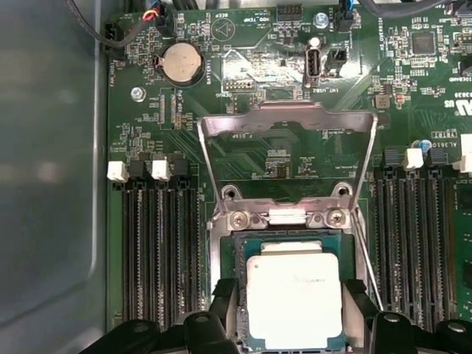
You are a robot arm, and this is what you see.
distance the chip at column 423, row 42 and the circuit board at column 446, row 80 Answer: 23 mm
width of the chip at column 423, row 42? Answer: 12 mm
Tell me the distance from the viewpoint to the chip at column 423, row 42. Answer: 170 mm
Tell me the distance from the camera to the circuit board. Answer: 169 mm
